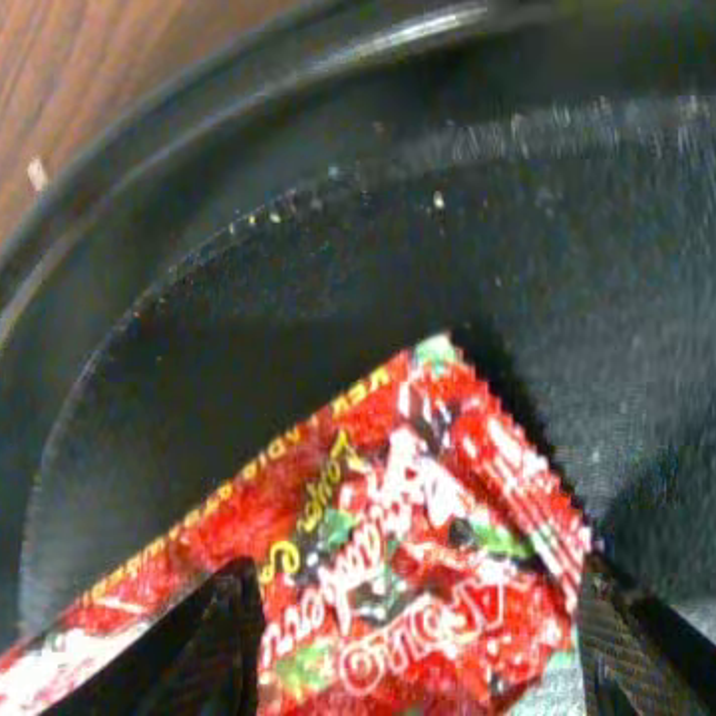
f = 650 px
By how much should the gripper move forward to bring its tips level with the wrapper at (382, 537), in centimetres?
about 0.6 centimetres
